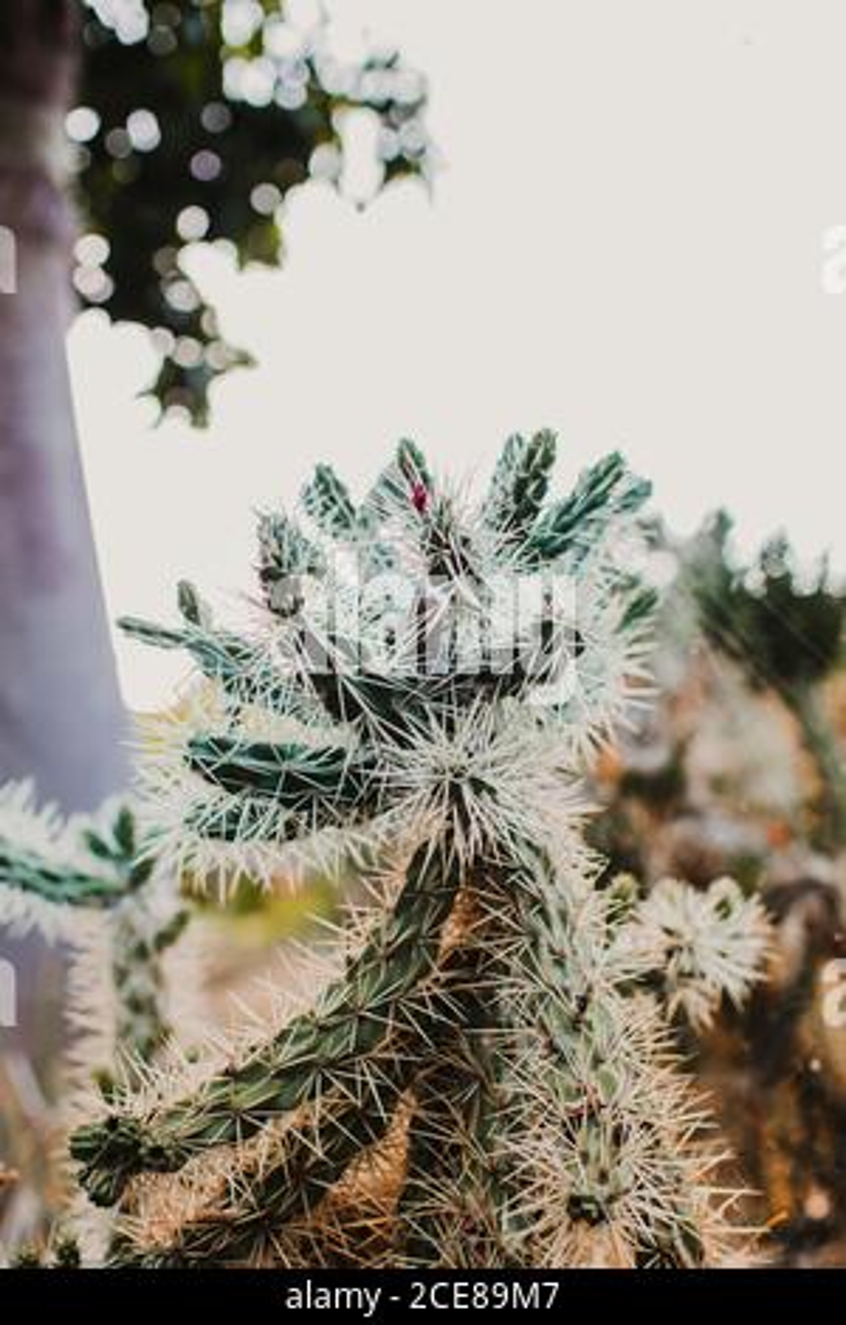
### Tell me the distance from the viewpoint to the green cactus segment @ <289, 1050>.
(1) 157.8 centimetres
(2) 95.0 centimetres
(3) 435.1 centimetres
(4) 262.0 centimetres
(2)

### Kindly provide the distance between the green cactus segment @ <289, 1050> and the cactus @ <466, 923>.
(1) 6.3 centimetres
(2) 9.8 centimetres
(2)

### Taking depth into account, what's the distance between the spot at pixel <393, 813> and the spot at pixel <4, 658>?
(1) 13.7 centimetres
(2) 29.6 centimetres
(3) 6.3 centimetres
(2)

